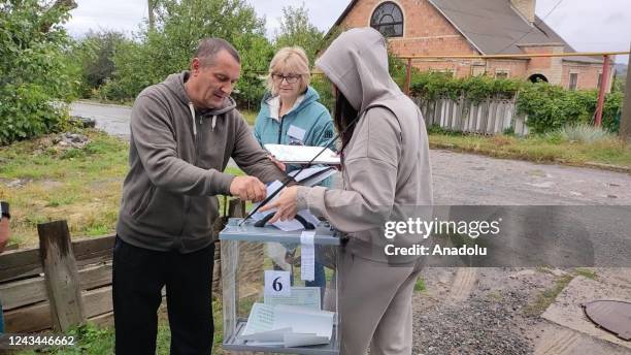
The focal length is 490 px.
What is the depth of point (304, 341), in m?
1.779
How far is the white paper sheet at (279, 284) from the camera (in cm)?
185.4
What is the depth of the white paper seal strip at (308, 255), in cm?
174.7
